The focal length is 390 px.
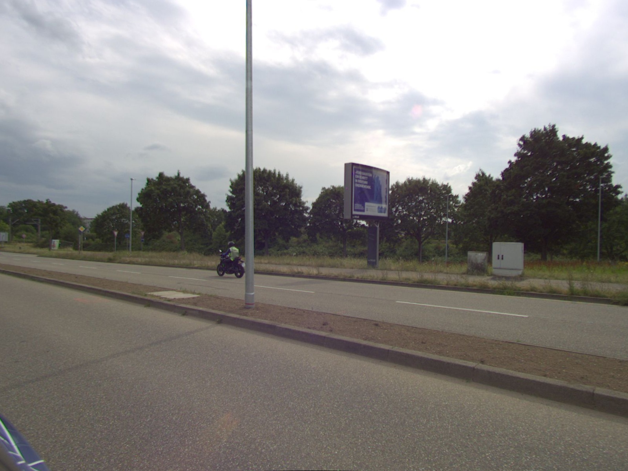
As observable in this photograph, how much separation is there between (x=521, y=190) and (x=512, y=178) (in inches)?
60.8

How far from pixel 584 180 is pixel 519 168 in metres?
6.34

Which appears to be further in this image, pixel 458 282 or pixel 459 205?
pixel 459 205

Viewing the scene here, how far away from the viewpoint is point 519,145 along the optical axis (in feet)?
142

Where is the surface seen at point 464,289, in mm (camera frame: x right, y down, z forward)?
(5042, 1763, 13115)

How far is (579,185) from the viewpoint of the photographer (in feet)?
122

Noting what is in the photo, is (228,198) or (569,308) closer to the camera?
(569,308)

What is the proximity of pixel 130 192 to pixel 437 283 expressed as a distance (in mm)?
39225

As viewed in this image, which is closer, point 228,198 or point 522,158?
point 522,158

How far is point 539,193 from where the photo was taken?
3905 cm

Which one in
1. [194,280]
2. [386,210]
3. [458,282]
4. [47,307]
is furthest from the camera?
[386,210]

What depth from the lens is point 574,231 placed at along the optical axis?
3904 cm

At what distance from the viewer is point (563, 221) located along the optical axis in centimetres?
3926

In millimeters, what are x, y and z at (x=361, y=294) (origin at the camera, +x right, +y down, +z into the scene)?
(1413, 1707, 11569)

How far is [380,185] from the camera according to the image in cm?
2205

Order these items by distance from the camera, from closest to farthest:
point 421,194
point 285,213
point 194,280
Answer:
point 194,280 < point 285,213 < point 421,194

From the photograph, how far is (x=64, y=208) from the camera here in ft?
208

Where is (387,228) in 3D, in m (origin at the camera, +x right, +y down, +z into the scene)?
(11.94, -1.09, 63.06)

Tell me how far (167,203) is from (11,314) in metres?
45.4

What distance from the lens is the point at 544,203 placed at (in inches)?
1444

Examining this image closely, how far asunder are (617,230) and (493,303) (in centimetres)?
6863

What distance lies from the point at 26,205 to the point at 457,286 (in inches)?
2618

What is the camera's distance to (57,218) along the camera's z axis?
60918mm
